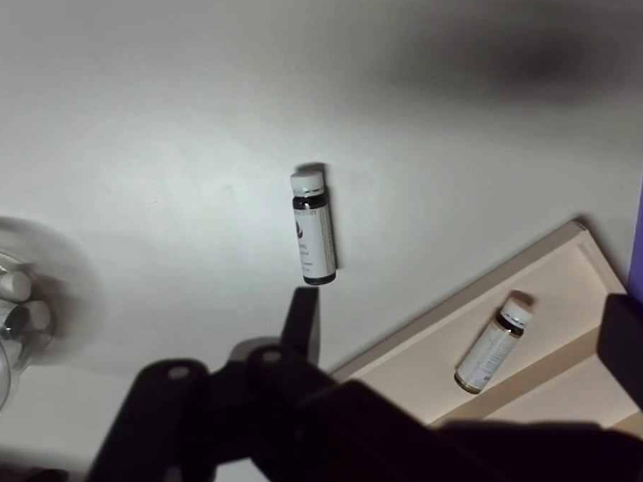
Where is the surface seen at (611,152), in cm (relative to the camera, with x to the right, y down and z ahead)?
(19.9, -6.1, 34.5)

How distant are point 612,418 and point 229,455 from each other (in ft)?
1.30

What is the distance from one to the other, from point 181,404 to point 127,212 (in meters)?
0.31

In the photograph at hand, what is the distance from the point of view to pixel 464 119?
1.137 ft

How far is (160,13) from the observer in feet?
1.12

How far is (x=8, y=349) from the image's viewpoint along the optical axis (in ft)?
1.16

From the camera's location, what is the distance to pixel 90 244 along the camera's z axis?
1.308 ft

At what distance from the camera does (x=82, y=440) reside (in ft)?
1.50

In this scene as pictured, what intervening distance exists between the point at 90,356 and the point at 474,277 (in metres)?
0.31

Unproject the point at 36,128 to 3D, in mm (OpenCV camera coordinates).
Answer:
(-191, -76, 373)

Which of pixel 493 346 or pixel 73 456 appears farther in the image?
pixel 73 456

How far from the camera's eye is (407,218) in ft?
1.22

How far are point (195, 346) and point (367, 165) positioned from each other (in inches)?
7.74

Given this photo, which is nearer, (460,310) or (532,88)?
(532,88)

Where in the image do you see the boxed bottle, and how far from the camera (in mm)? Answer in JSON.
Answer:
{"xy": [490, 351], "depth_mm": 376}

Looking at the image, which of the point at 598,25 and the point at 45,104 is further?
the point at 45,104

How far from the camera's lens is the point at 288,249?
387 mm

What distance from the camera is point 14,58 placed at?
35.8 cm
